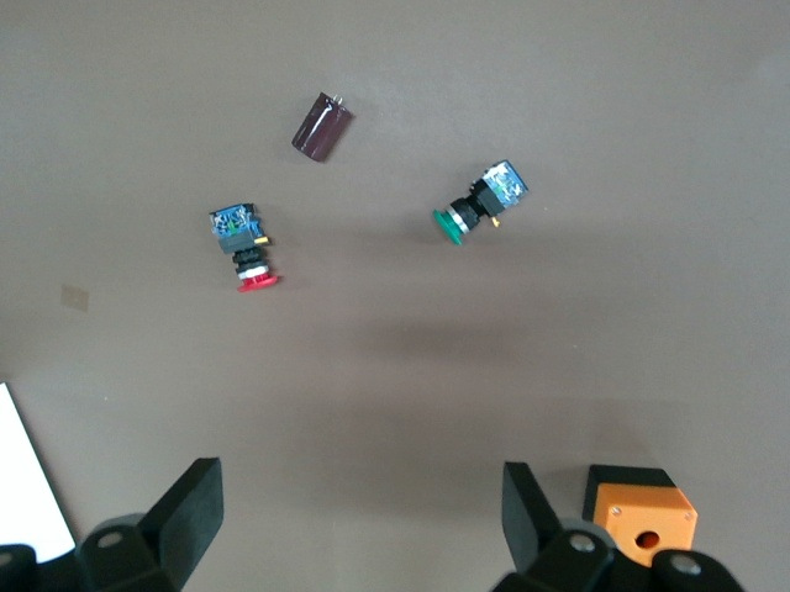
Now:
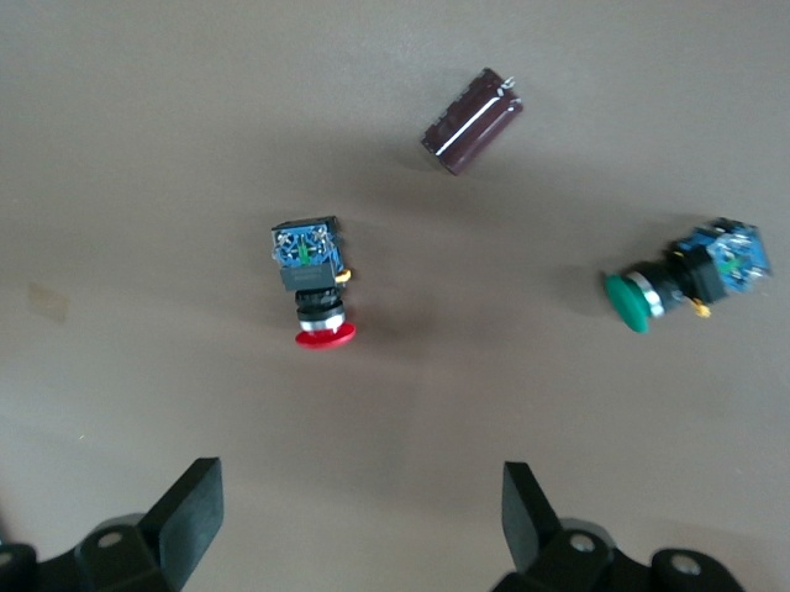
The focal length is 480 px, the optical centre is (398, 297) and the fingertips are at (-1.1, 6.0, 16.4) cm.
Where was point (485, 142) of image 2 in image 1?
[334, 138]
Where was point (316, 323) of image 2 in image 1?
[248, 272]
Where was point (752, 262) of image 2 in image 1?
[514, 183]
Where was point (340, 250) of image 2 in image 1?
[259, 225]
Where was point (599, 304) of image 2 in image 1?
[438, 234]
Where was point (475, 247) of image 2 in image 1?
[347, 208]
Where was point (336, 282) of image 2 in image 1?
[256, 243]
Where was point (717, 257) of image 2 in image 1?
[491, 183]
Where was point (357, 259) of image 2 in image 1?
[272, 230]
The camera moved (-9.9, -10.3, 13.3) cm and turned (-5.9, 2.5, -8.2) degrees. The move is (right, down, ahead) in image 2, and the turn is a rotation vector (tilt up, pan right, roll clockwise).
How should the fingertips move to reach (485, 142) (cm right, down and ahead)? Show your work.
In image 1: (334, 138)
Lens distortion: small
Corrected for the turn = (334, 138) rotated by (5.9, -2.5, 8.2) degrees = (338, 70)
Disparity in x = 338 - 485 = -147 px
Pixels from centre = 338 - 398 = -60 px
Depth = (focal length · move right - pixels from centre · move ahead) / disparity = (480 · (-9.9) - (-60) · 13.3) / (-147) = (-4752 - (-798)) / (-147) = -3954 / (-147) = 26.9 cm
Right of the camera = (x - centre x) · depth / focal length = (485 - 398) · 26.9 / 480 = 4.9 cm
Down from the camera = (y - centre y) · depth / focal length = (142 - 297) · 26.9 / 480 = -8.7 cm
Offset = (right, down, depth) - fingertips = (4.9, -8.7, 26.9) - (-1.1, 6.0, 16.4) = (6.0, -14.7, 10.5) cm
Would the fingertips close on that exact spot? no
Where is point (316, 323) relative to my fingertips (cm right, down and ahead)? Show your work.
In image 1: (248, 272)
Lens distortion: small
Corrected for the turn = (248, 272) rotated by (5.9, -2.5, 8.2) degrees = (231, 198)
Disparity in y = 198 - 323 = -125 px
Pixels from centre = 198 - 297 = -99 px
Depth = (focal length · move down - pixels from centre · move ahead) / disparity = (480 · (-10.3) - (-99) · 13.3) / (-125) = (-4944 - (-1316.7)) / (-125) = -3627.3 / (-125) = 29.0 cm
Right of the camera = (x - centre x) · depth / focal length = (316 - 398) · 29.0 / 480 = -5.0 cm
Down from the camera = (y - centre y) · depth / focal length = (323 - 297) · 29.0 / 480 = 1.6 cm
Offset = (right, down, depth) - fingertips = (-5.0, 1.6, 29.0) - (-1.1, 6.0, 16.4) = (-3.9, -4.4, 12.6) cm
Would the fingertips close on that exact spot? no
